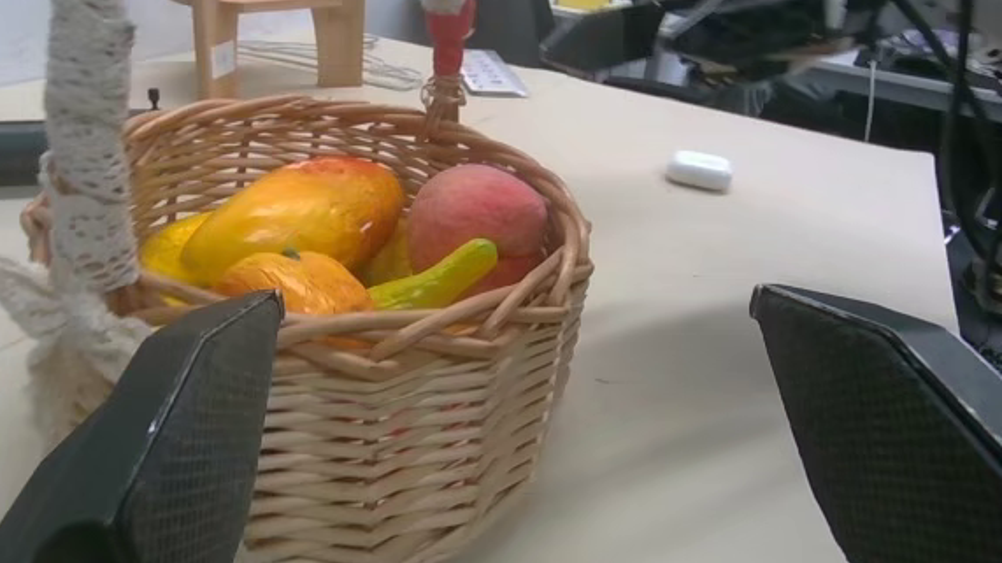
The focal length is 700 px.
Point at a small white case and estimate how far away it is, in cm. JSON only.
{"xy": [692, 169], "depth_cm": 57.7}
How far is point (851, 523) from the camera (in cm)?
7.7
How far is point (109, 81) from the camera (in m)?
0.15
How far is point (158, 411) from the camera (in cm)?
6.4
